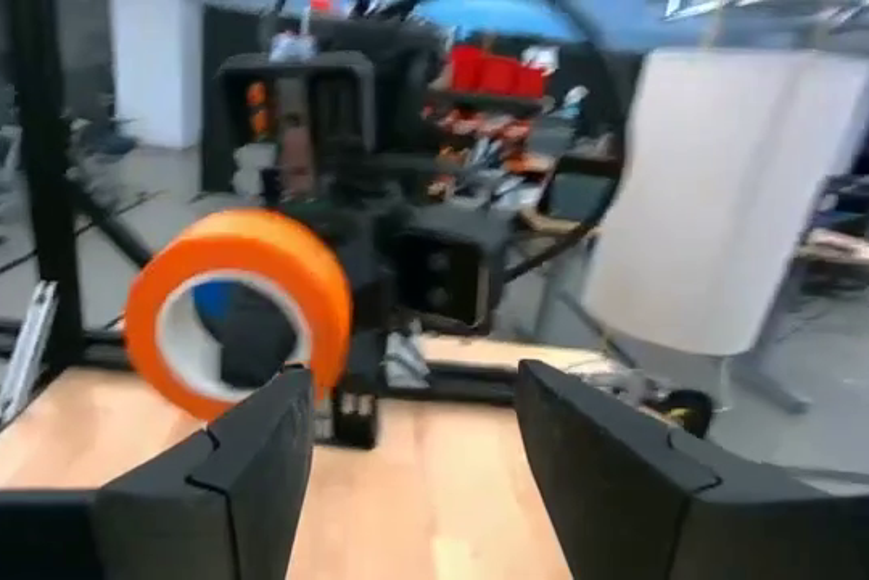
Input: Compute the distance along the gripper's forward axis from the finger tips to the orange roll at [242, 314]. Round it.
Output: Still 6 cm.
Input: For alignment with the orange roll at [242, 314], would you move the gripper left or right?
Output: Left for the orange roll at [242, 314].
